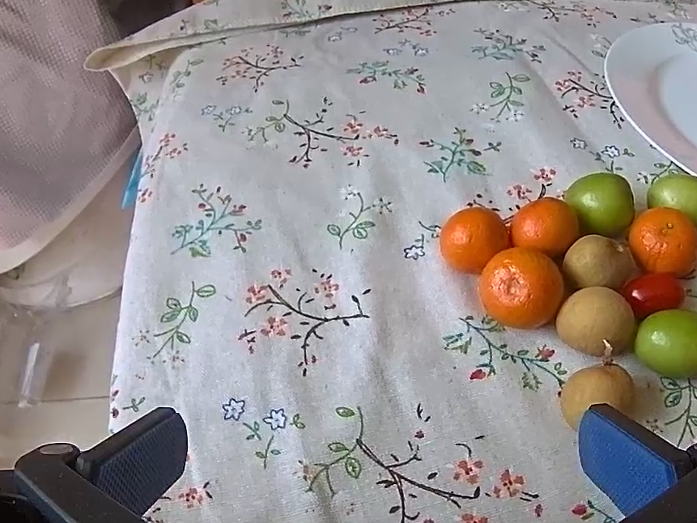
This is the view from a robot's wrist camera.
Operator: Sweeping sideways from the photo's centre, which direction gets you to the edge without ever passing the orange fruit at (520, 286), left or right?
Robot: left
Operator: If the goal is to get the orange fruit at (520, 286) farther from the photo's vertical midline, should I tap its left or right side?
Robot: left
